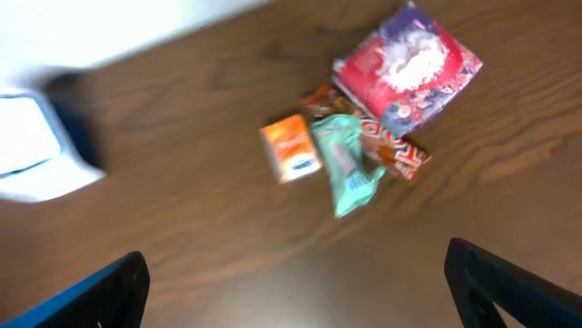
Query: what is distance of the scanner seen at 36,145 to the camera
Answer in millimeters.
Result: ~333 mm.
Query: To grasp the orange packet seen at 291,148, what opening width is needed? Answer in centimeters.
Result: ~5.7 cm.
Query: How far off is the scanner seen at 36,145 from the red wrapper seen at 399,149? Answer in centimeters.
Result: ~42.3 cm.
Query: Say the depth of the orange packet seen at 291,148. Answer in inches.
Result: ~14.5 in.
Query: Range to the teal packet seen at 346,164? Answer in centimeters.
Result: ~34.9 cm.
